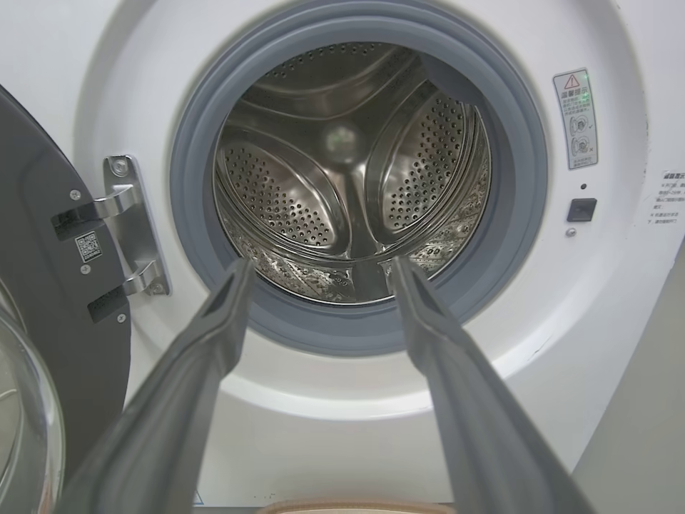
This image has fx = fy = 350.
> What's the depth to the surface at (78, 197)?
That's 252 mm.
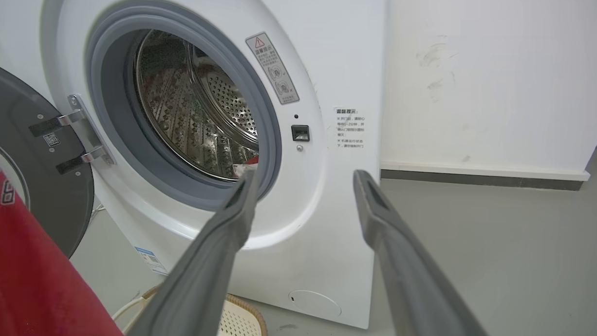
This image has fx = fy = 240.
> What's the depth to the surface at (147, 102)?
That's 492 mm.
